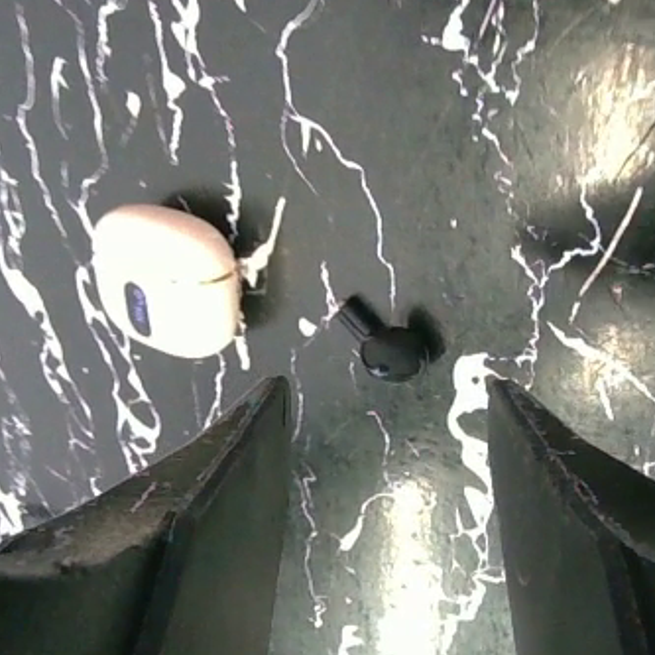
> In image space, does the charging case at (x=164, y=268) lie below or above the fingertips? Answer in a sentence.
The charging case at (x=164, y=268) appears above the fingertips in the photo.
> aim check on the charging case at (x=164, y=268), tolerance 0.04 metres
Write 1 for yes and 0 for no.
0
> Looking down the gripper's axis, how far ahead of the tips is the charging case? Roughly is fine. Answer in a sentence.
The charging case lies ahead of the gripper tips, along the gripper axis, by 0.07 metres.
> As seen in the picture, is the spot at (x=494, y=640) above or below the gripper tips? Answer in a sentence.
The spot at (x=494, y=640) appears below the gripper tips in the picture.
